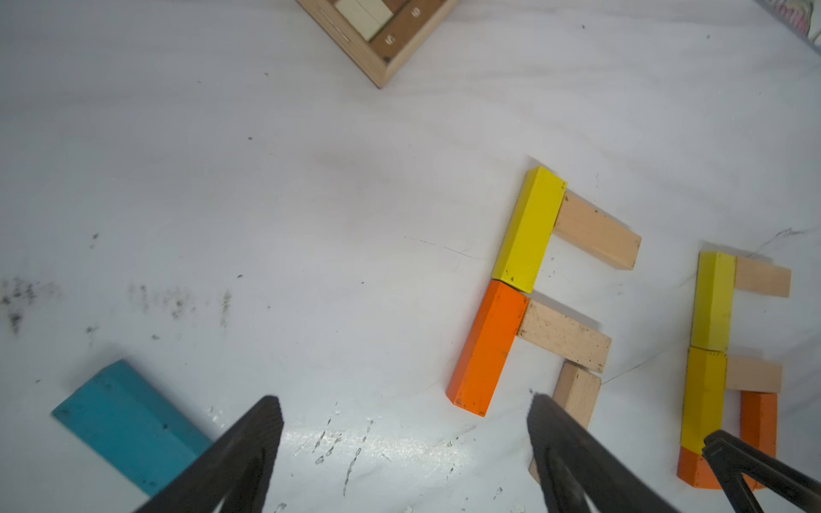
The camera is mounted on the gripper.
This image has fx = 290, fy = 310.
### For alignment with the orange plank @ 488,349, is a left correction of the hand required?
nope

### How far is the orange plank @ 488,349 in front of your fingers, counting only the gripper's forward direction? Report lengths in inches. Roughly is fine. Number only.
4

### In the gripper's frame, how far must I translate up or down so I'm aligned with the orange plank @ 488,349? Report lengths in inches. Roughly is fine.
down: 3

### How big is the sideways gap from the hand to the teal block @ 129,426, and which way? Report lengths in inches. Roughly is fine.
left: 6

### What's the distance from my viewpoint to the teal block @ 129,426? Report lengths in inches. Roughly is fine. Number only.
6

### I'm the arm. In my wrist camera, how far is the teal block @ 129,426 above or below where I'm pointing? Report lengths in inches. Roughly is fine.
down: 2

